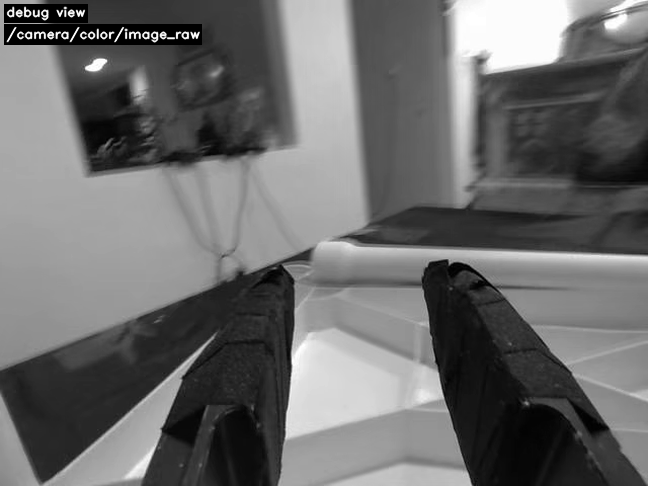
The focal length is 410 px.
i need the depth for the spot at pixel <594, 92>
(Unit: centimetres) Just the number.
90.6
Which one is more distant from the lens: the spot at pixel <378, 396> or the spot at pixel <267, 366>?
spot at pixel <378, 396>
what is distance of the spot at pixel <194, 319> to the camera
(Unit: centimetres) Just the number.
45.4
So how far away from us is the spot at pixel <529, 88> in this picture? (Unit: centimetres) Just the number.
98.4
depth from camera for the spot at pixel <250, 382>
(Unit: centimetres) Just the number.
6.2
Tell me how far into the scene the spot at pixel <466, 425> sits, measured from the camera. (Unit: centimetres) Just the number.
7.4
